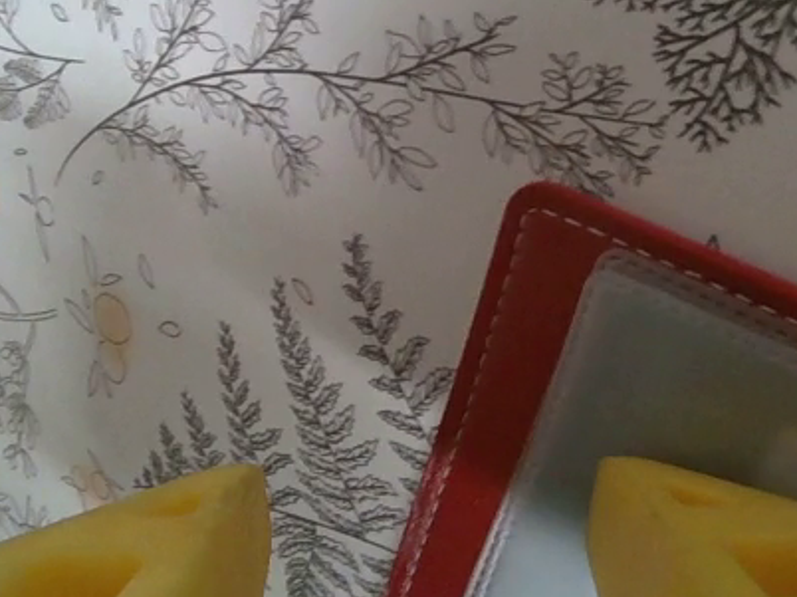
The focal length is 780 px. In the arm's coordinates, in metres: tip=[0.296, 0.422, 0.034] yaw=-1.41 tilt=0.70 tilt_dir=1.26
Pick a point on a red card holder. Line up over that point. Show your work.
Red card holder: pixel (556, 240)
Going straight down, the gripper lands at: (506, 447)
Gap right in the image ≈ 0.008 m
Gap up in the image ≈ 0.030 m
Image right, in the arm's axes = (cos(yaw), sin(yaw)) = (cos(-1.41), sin(-1.41)) = (0.160, -0.987)
Image up, in the arm's axes = (-sin(yaw), cos(yaw)) = (0.987, 0.160)
Move = gap right × image right + gap up × image up = 0.008 × (0.160, -0.987) + 0.030 × (0.987, 0.160) = (0.031, -0.003) m
Goal = tip + move = (0.296, 0.422) + (0.031, -0.003) = (0.327, 0.419) m
Distance to move = √(0.031² + (-0.003)²) = 0.031 m
Lined up before the move (within 0.02 m)? 0.031 ≥ 0.02, so no
